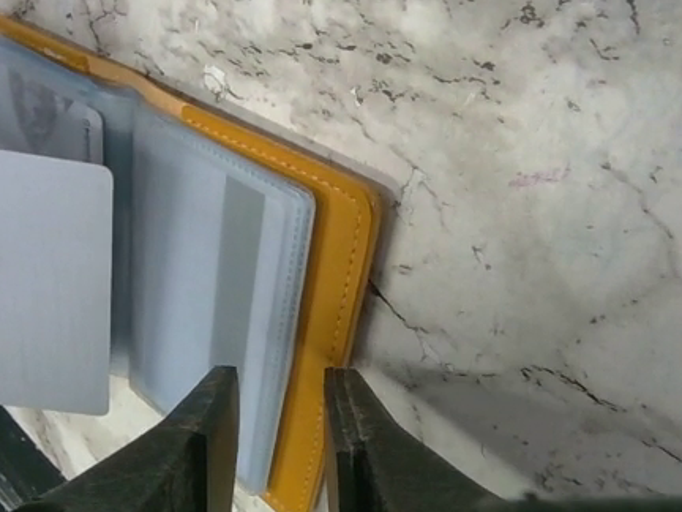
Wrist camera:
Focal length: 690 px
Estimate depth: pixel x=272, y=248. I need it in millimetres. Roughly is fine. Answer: 154
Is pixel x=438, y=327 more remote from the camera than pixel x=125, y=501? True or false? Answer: True.
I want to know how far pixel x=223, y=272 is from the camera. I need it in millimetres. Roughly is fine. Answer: 167
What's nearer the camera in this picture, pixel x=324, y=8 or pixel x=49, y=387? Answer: pixel x=324, y=8
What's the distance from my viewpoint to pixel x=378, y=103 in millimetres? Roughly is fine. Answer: 138
